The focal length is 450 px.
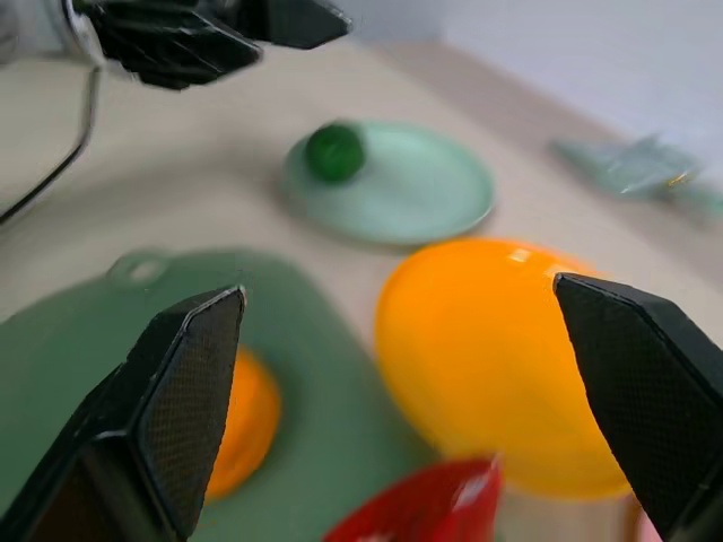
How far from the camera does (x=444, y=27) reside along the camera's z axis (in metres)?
0.744

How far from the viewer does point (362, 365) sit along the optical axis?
27.8 centimetres

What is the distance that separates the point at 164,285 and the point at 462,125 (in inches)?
15.98

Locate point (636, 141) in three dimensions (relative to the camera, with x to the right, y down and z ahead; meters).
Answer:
(0.342, -0.157, 0.538)

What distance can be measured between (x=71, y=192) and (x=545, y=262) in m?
0.385

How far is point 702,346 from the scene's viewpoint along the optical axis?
0.213ft

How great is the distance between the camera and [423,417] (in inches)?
9.86

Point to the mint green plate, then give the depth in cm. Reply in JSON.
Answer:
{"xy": [394, 181], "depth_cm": 43.6}

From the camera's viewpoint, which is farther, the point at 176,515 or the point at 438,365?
the point at 438,365

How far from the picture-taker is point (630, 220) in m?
0.434

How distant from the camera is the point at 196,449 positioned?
71 millimetres

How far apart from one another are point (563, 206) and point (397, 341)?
0.843ft

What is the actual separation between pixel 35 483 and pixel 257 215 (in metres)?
0.334

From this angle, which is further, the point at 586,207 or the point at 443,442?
the point at 586,207

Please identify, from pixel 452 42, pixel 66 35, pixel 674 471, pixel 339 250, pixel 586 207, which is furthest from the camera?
pixel 452 42

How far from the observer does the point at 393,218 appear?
39.2cm

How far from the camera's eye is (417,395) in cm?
26.2

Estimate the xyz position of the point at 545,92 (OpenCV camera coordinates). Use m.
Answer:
(0.268, -0.253, 0.627)
